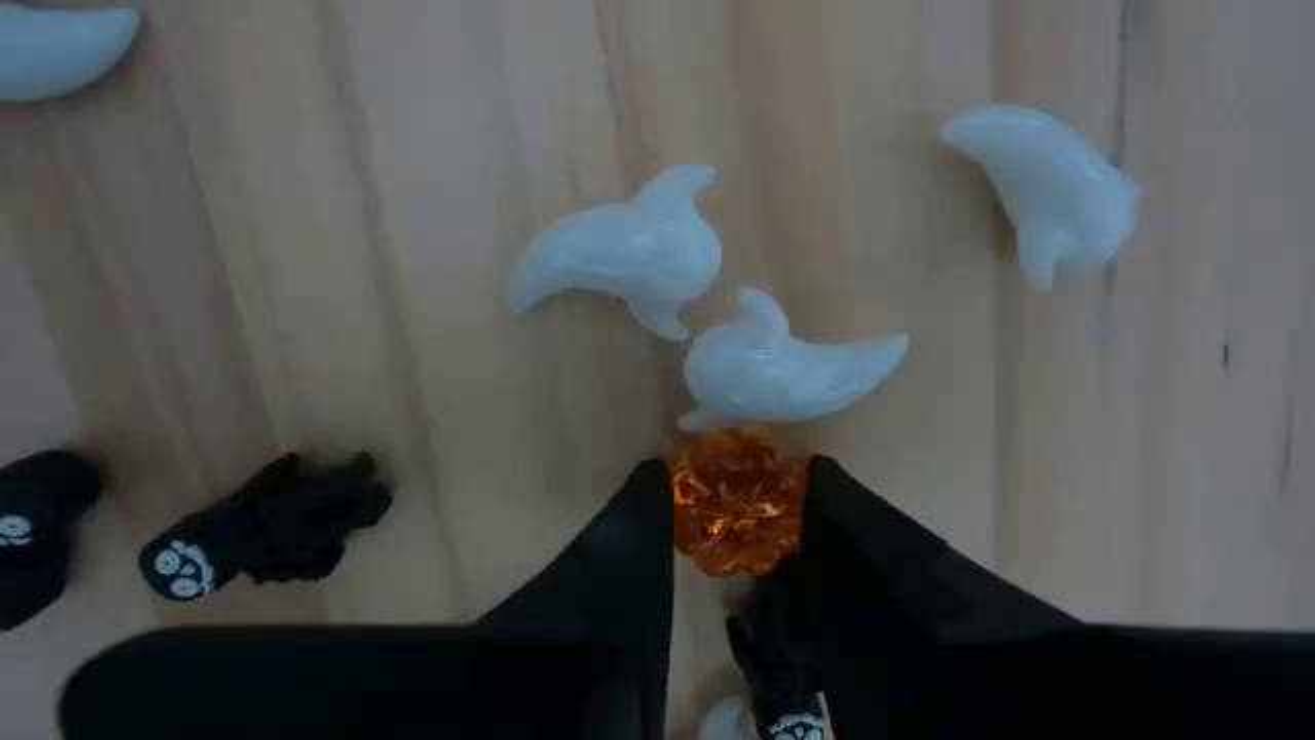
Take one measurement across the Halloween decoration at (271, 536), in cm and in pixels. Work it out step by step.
Physical size ≈ 3.4 cm
Edges: (171, 600), (376, 471)
Apparent size = √((376 − 171)² + (600 − 471)²) = 242 px
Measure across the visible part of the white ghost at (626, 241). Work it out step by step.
Physical size ≈ 2.5 cm
Edges: (548, 227), (720, 259)
Apparent size = √((720 − 548)² + (259 − 227)²) = 175 px
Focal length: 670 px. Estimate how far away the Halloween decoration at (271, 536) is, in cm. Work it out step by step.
Distance from the camera = focal length × physical size ÷ apparent size = 670 × 3.4 ÷ 242 = 9.4 cm
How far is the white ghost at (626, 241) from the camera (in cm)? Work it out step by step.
Distance from the camera = focal length × physical size ÷ apparent size = 670 × 2.5 ÷ 175 = 9.6 cm
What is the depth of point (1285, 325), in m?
0.110
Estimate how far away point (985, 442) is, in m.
0.111
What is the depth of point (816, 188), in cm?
9.9
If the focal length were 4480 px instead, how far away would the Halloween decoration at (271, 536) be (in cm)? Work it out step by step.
Distance from the camera = focal length × physical size ÷ apparent size = 4480 × 3.4 ÷ 242 = 62.9 cm
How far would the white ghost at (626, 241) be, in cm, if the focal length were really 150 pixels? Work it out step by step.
Distance from the camera = focal length × physical size ÷ apparent size = 150 × 2.5 ÷ 175 = 2.1 cm
